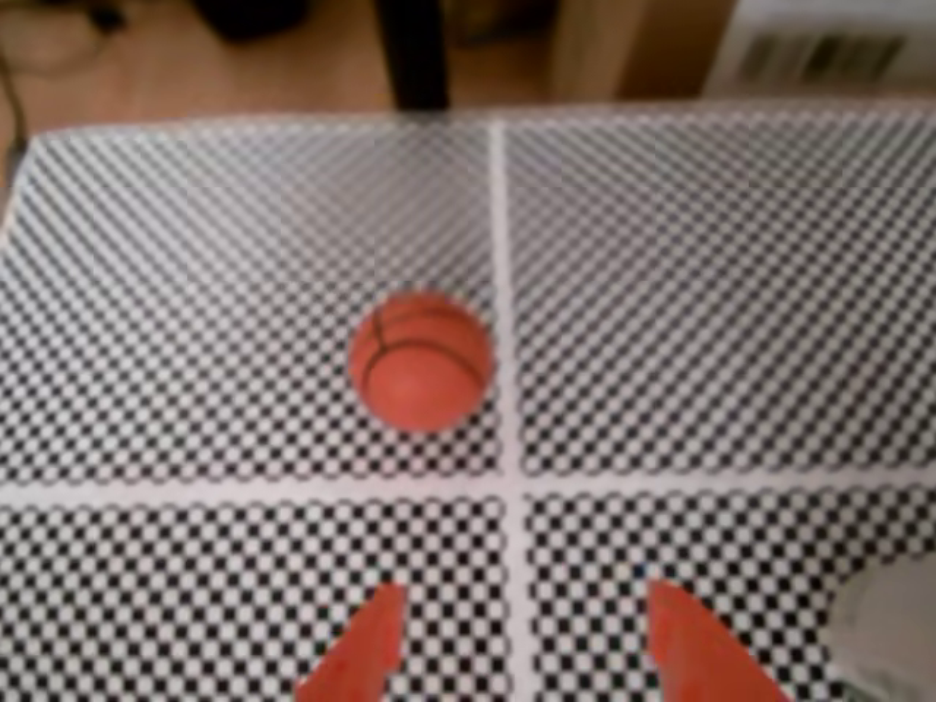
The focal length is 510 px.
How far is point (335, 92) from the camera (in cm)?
86.1
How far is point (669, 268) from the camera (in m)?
0.259
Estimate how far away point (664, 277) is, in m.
0.257
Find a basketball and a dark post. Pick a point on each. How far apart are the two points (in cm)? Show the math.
Basketball: at (423, 359), depth ≈ 18.6 cm
Dark post: at (414, 51), depth ≈ 26.2 cm
Difference in the image plane ≈ 15.8 cm
Depth difference = 26.2 - 18.6 = 7.6 cm
Straight-line distance = √(difference in the image plane² + depth difference²) = √(15.8² + 7.6²) = 17.5 cm
